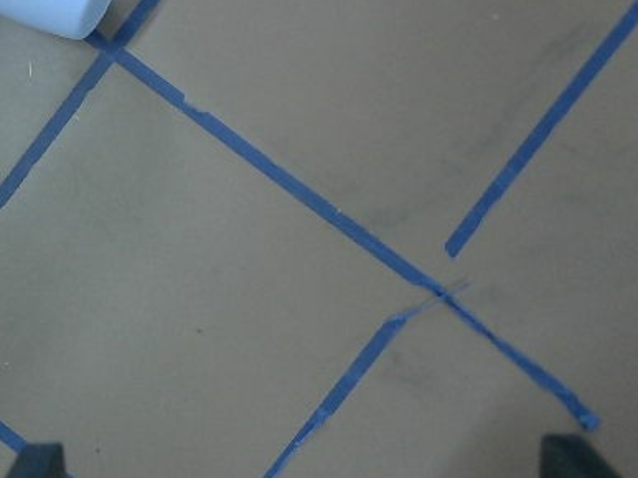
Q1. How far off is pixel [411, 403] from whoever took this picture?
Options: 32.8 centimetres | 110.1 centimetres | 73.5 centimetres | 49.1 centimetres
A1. 49.1 centimetres

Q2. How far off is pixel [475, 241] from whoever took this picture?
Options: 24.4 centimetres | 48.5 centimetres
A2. 48.5 centimetres

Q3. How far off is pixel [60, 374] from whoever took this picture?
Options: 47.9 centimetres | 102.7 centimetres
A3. 47.9 centimetres

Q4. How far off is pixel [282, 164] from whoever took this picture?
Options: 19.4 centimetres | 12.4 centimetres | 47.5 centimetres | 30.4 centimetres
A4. 47.5 centimetres

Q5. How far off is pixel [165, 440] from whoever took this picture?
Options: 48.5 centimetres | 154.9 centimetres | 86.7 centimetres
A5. 48.5 centimetres

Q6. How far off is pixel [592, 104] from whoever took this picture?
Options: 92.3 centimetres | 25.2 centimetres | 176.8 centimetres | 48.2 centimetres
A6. 48.2 centimetres

